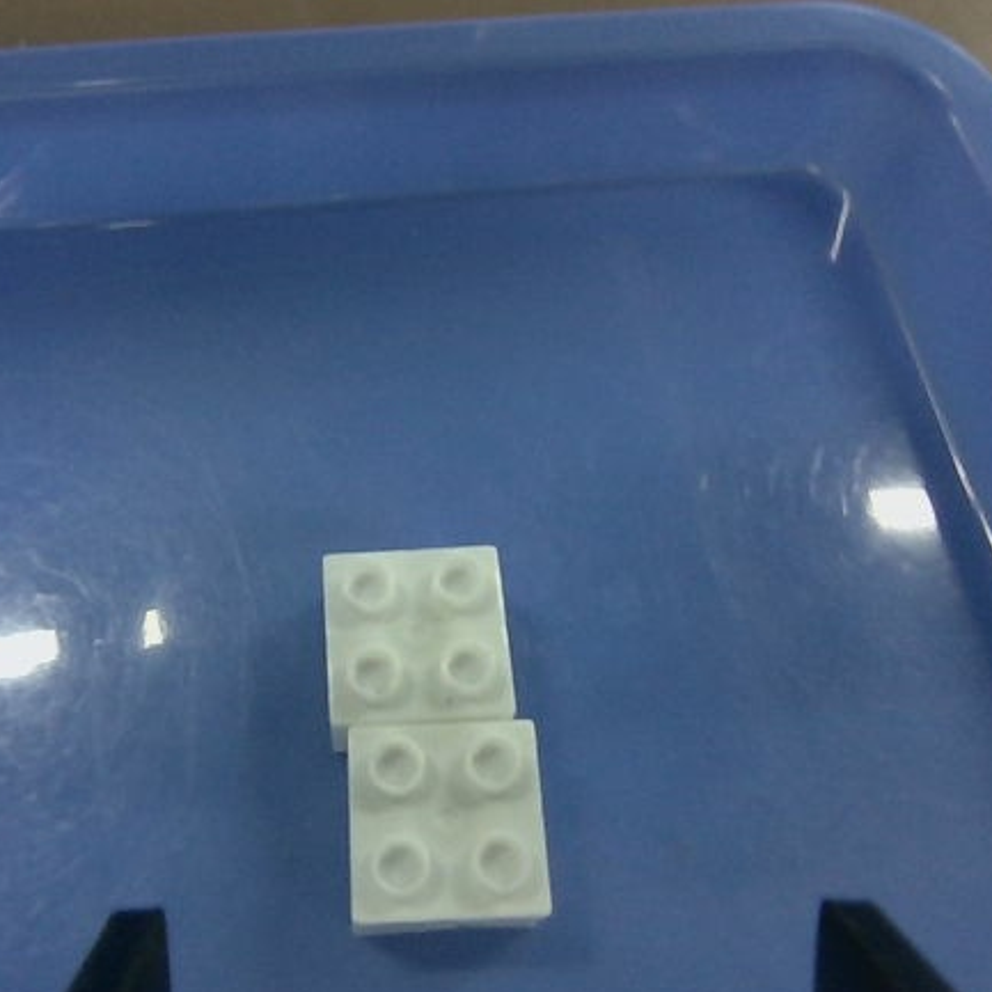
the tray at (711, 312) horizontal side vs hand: Right.
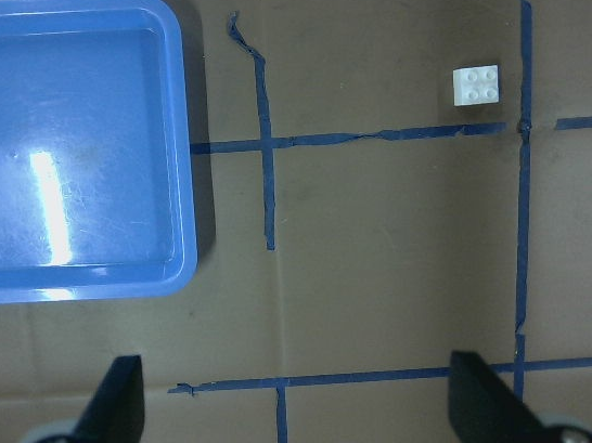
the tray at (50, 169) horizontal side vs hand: Left.
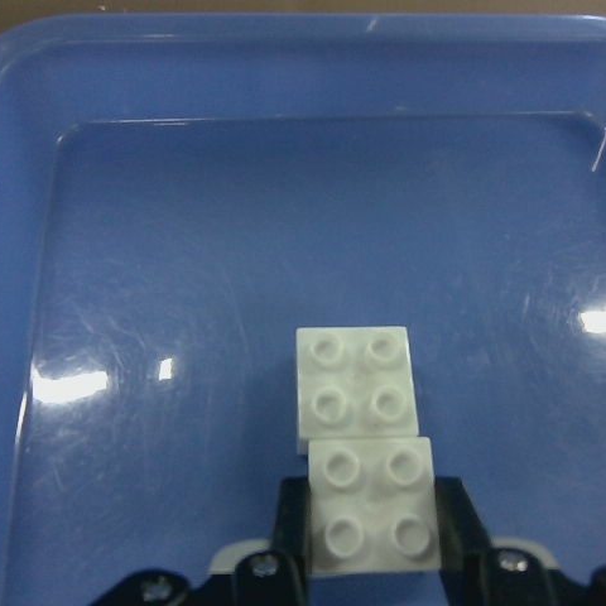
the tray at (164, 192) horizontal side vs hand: Left.
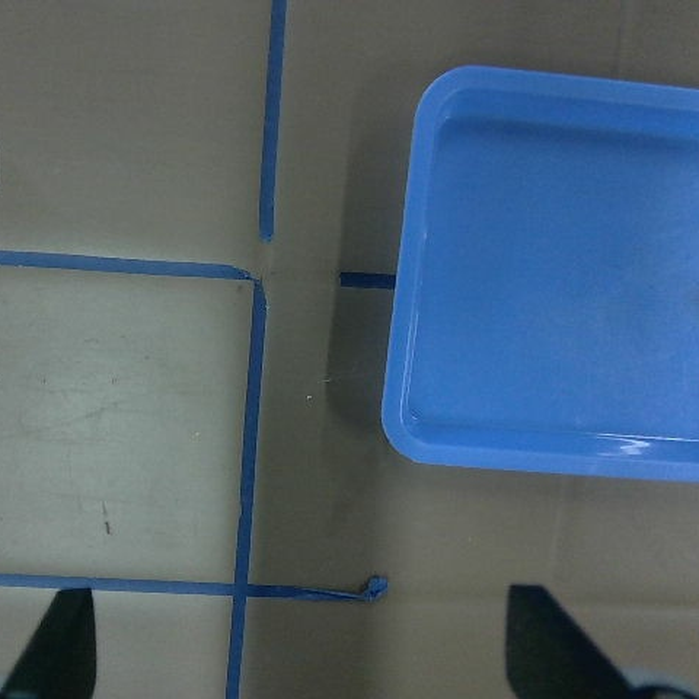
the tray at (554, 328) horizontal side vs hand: Right.
